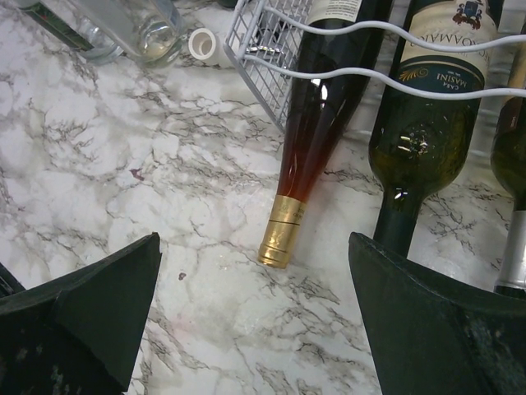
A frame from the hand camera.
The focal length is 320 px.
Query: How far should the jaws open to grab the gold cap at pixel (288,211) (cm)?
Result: about 2.8 cm
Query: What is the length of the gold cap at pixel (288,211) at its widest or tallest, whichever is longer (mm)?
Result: about 62 mm
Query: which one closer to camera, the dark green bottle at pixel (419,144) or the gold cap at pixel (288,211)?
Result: the dark green bottle
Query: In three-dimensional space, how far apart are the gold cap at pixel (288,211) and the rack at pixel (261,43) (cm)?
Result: about 20.7 cm
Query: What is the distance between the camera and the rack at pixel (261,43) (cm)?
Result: about 36.6 cm
